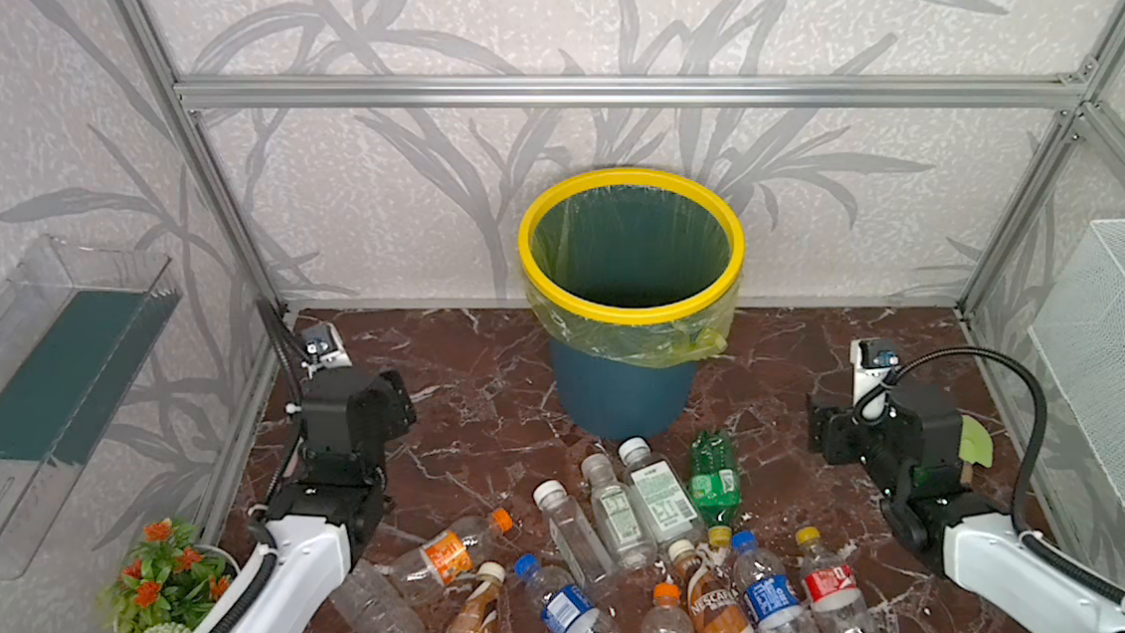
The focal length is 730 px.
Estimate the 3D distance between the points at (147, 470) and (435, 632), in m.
0.430
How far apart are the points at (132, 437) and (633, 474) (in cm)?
64.2
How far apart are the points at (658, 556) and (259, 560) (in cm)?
52.1
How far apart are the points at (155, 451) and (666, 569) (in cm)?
68.6
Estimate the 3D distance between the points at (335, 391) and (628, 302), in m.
0.338
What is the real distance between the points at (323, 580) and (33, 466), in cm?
26.1
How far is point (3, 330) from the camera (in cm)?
71.2
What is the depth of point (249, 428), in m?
1.112
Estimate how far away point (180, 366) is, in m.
1.023
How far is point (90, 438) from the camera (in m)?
0.672
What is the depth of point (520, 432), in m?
1.083
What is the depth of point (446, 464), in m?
1.045
